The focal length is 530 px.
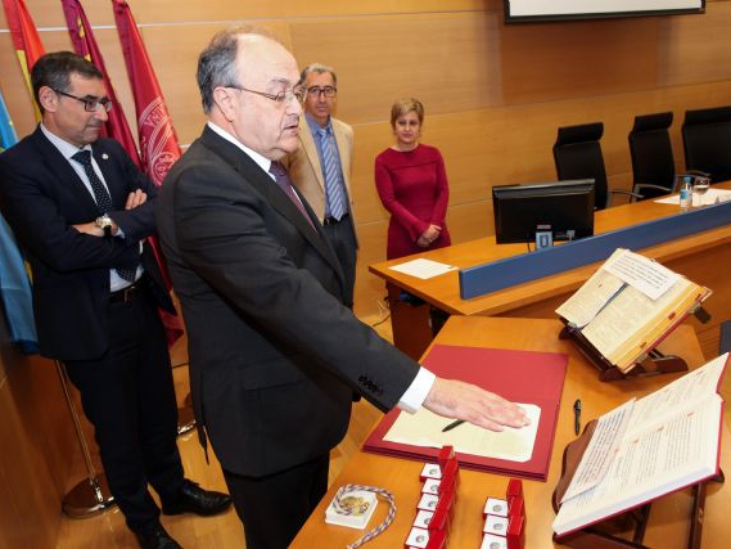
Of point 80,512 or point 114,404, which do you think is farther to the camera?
point 80,512

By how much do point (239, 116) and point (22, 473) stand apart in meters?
1.74

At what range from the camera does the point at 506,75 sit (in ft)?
14.8

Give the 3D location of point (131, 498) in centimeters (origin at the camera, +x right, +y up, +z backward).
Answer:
(-84, -80, -193)

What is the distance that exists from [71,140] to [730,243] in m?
3.10

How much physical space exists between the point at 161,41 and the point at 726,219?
344cm

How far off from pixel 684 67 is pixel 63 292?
592 centimetres

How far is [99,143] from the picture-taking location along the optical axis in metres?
2.00

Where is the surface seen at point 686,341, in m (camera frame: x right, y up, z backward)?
(0.92, -0.19, -1.50)

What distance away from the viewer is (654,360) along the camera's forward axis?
1350 mm

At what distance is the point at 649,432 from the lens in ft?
2.80

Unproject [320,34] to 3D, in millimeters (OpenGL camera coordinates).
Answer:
(-319, 1710, -3799)

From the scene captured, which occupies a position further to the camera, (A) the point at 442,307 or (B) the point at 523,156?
(B) the point at 523,156

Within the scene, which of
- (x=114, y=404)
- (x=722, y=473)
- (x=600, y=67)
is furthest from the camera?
(x=600, y=67)

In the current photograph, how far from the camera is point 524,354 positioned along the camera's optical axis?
1.51m

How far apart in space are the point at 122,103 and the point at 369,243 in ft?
6.46

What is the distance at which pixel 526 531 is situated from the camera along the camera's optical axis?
91 centimetres

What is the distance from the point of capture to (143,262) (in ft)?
6.46

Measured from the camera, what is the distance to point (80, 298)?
1.80 metres

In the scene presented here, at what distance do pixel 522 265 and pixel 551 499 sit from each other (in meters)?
1.39

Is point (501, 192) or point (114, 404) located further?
point (501, 192)

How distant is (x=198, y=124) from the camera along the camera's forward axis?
138 inches

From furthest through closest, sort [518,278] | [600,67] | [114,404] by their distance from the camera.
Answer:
[600,67]
[518,278]
[114,404]
